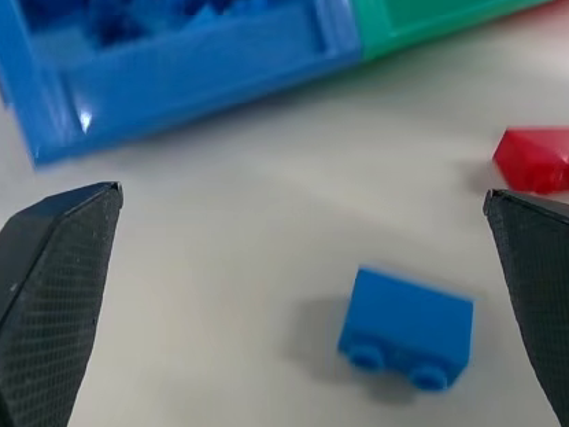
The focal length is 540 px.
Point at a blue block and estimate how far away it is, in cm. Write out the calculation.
Location: (405, 328)
Edges: (345, 313), (470, 351)
Apparent size = √((470 - 345)² + (351 - 313)²) = 131 px
Physical size ≈ 3.1 cm
Depth = focal length × physical size / apparent size = 540 × 3.1 / 131 = 12.8 cm
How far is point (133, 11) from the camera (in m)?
0.24
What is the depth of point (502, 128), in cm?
21.7
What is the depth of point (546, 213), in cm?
8.3
